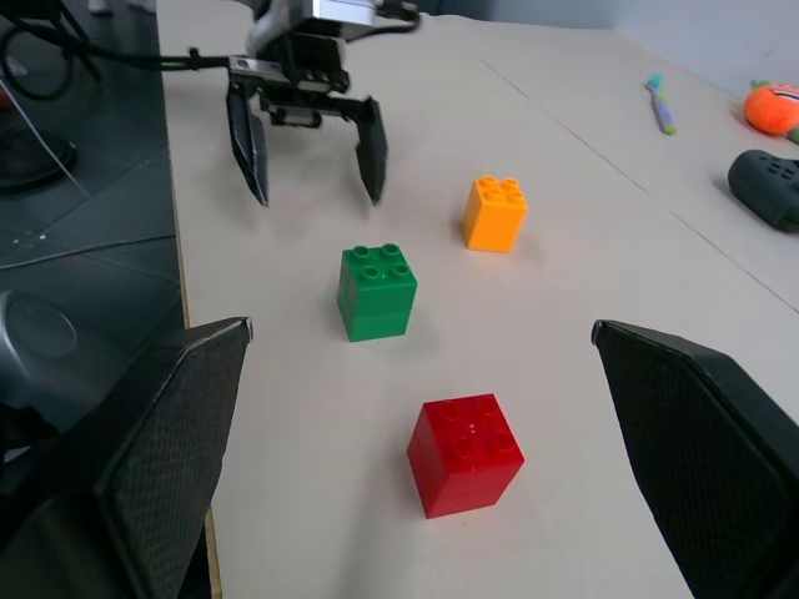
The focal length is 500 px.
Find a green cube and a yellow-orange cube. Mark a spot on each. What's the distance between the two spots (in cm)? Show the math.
Green cube: at (376, 288), depth ≈ 23.7 cm
Yellow-orange cube: at (493, 211), depth ≈ 31.2 cm
Offset in the image plane ≈ 8.6 cm
Depth offset = 31.2 - 23.7 = 7.5 cm
Distance = sqrt(offset in the image plane^2 + depth offset^2) = sqrt(8.6^2 + 7.5^2) = 11.4 cm
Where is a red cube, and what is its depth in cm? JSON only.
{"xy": [465, 453], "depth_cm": 17.7}
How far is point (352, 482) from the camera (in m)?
0.202
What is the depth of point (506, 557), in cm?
19.0
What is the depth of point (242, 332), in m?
0.098
